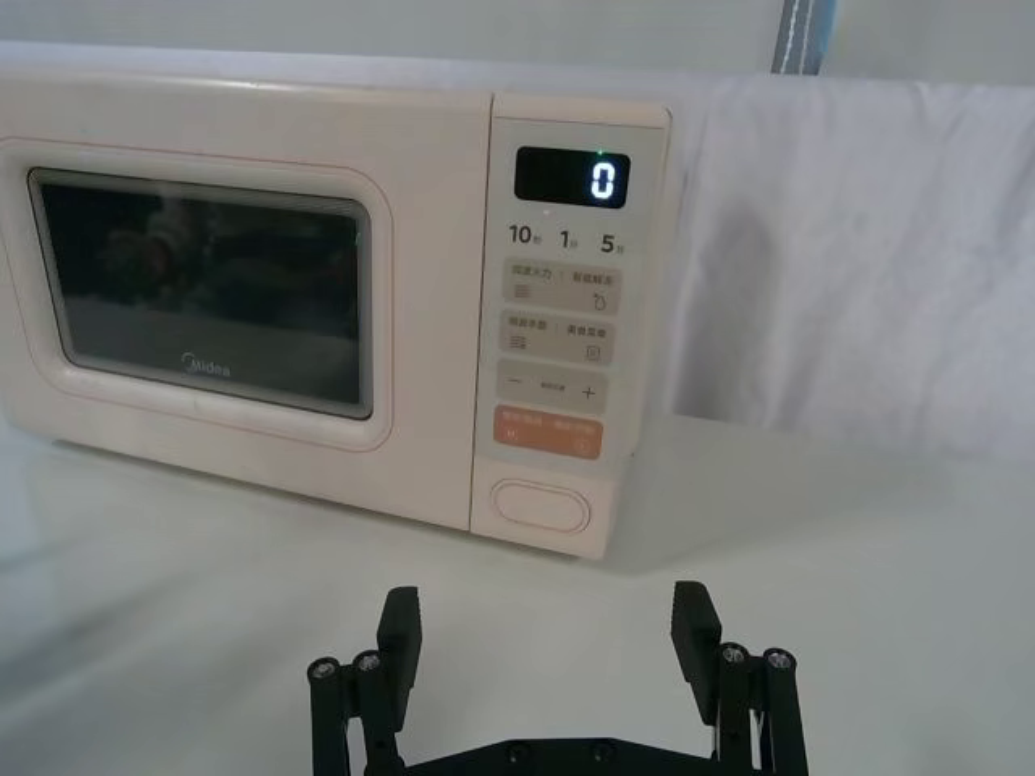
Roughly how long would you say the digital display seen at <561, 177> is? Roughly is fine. Roughly 2 in.
